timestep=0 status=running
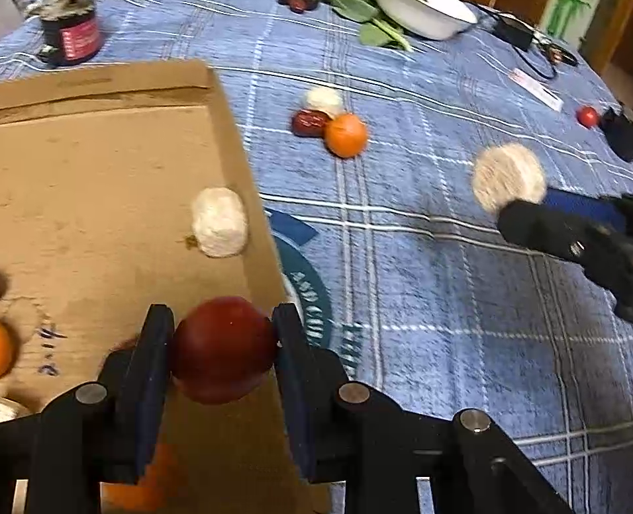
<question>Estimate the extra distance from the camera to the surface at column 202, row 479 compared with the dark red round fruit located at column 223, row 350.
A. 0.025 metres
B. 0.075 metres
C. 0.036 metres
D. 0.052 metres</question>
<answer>D</answer>
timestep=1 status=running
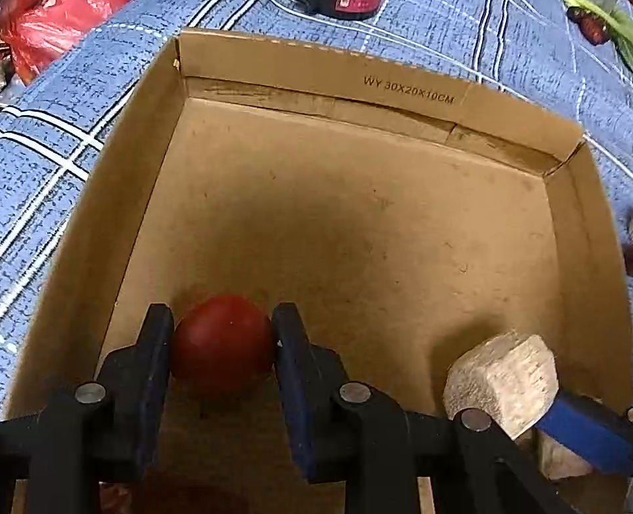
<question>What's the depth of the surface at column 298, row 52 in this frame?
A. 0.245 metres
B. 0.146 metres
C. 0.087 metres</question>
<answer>B</answer>
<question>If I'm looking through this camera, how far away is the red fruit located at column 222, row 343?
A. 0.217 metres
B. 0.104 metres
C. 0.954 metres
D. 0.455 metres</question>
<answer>B</answer>
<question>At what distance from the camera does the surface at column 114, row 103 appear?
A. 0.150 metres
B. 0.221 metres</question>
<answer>A</answer>
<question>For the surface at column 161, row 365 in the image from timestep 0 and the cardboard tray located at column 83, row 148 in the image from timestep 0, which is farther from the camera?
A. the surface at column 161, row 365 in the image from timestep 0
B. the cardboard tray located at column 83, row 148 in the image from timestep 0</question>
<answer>B</answer>
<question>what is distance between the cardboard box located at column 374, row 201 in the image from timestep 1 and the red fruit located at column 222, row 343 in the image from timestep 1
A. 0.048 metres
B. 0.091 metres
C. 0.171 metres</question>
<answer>B</answer>
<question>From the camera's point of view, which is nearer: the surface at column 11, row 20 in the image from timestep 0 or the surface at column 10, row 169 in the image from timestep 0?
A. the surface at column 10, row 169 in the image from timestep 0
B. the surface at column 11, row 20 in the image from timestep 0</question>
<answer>A</answer>
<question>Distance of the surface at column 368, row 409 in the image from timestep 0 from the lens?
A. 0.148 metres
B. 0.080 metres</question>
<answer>B</answer>
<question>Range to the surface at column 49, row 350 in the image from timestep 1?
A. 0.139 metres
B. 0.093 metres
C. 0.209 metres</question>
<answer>B</answer>
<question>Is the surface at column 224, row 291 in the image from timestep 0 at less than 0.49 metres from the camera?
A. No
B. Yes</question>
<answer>B</answer>
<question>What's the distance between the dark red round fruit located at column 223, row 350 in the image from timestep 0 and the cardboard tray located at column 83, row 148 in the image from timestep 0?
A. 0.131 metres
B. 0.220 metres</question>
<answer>B</answer>
